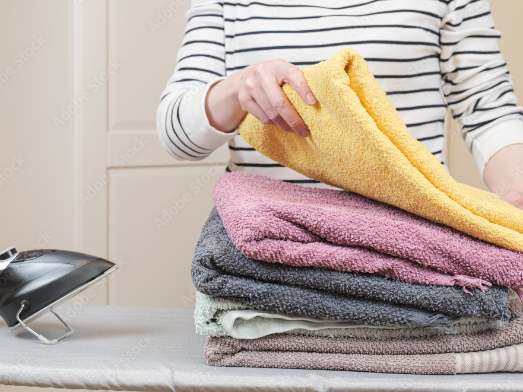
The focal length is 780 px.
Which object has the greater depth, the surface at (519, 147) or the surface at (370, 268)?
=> the surface at (519, 147)
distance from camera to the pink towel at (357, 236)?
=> about 0.932 meters
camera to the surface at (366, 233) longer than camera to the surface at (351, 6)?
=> no
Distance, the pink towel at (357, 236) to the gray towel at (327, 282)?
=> about 0.066 meters
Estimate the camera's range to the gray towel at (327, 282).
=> about 0.936 meters
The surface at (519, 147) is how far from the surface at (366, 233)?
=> about 0.505 meters
